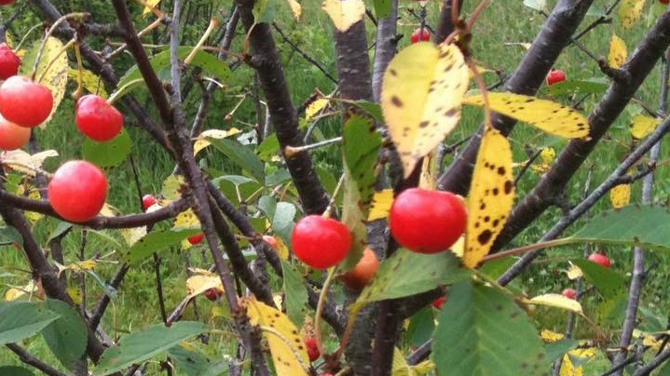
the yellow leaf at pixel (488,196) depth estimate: 38.3 cm
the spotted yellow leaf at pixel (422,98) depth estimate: 37.5 cm
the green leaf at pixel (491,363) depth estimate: 39.8 cm
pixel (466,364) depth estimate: 39.9 cm
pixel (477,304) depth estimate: 39.8 cm
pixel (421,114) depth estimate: 37.2 cm
